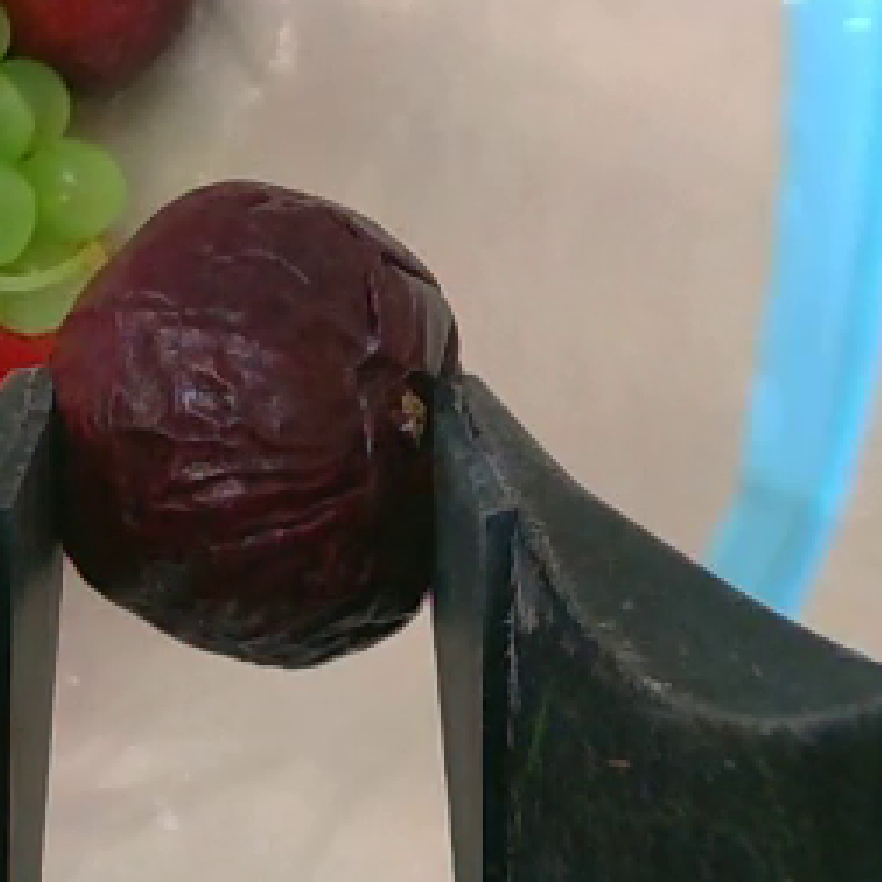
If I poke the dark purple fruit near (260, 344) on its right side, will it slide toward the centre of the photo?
No.
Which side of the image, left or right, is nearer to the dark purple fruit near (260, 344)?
Left.
